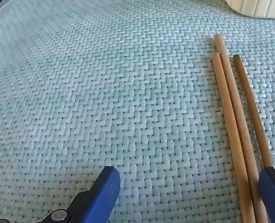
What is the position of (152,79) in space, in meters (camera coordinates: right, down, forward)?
(0.011, -0.024, 0.168)

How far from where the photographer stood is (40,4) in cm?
27.7

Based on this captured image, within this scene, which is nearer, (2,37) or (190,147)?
(190,147)

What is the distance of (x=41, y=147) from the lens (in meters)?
0.15

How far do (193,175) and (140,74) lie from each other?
8.7 centimetres

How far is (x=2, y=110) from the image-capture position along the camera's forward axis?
6.80 inches

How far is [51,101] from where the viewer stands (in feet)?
0.56

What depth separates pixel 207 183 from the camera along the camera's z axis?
0.12m

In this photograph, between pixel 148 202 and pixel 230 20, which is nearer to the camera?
pixel 148 202

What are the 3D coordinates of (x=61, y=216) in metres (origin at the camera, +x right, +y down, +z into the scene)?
(-0.032, 0.040, 0.077)

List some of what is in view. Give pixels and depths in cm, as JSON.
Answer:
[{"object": "woven pale-green mat", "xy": [80, 88], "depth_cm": 17.3}]

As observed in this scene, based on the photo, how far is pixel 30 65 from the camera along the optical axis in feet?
0.65

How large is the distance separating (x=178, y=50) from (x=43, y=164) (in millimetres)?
139

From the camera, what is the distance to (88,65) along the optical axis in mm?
187

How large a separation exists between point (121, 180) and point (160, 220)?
1.27 inches

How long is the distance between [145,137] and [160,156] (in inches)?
0.66

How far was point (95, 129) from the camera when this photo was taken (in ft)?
0.49

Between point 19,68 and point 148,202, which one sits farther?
point 19,68
